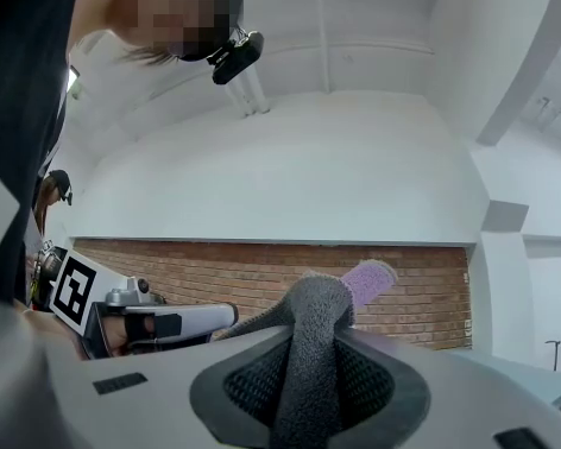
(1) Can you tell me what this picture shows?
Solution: A gripper's dark jaws hold fuzzy grey fabric, with a lilac piece behind it, in a white room with a strip of brick wall, while a person leans in from the left.
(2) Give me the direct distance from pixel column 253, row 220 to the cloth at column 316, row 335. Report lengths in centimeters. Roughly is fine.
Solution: 119
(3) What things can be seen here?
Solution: Grey fabric, lilac fabric, gripper jaws, a handheld device with a black-and-white square marker, people, brick wall, white walls, ceiling
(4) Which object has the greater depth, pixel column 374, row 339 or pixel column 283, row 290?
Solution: pixel column 283, row 290
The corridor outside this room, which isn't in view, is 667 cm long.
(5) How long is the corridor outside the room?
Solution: 667 cm
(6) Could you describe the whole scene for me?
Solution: In the foreground, a pale device with dark jaws grips fuzzy grey fabric, and a lilac piece shows just behind it. On the left, a person in dark clothing wearing a head-mounted device leans over, near a hand with another device bearing a black-and-white square marker, and another person is farther back. Behind them are a reddish-brown brick wall, a tall white wall above it and a white ceiling.
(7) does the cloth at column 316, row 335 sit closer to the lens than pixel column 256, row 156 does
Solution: Yes.
